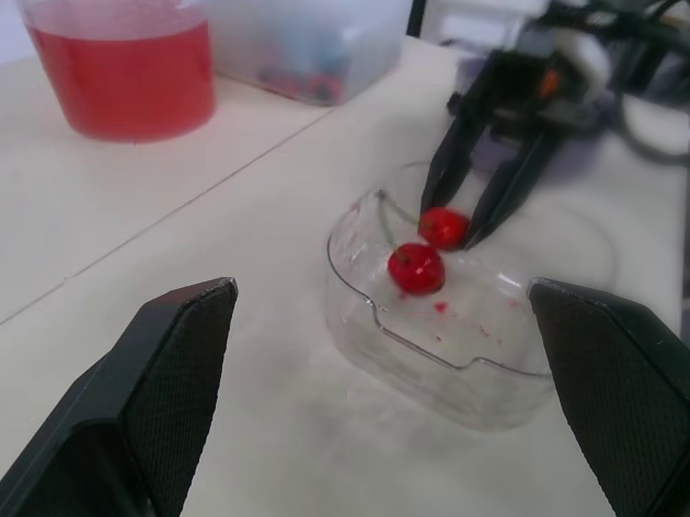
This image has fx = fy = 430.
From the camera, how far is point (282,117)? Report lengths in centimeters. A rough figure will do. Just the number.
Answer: 50
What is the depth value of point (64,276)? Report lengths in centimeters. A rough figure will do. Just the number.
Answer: 30
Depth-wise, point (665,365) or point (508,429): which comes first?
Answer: point (665,365)
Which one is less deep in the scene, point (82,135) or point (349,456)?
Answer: point (349,456)
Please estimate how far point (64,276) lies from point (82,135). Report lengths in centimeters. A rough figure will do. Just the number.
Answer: 21
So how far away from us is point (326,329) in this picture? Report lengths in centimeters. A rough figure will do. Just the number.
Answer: 29
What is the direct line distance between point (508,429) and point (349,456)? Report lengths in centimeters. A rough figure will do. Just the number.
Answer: 9
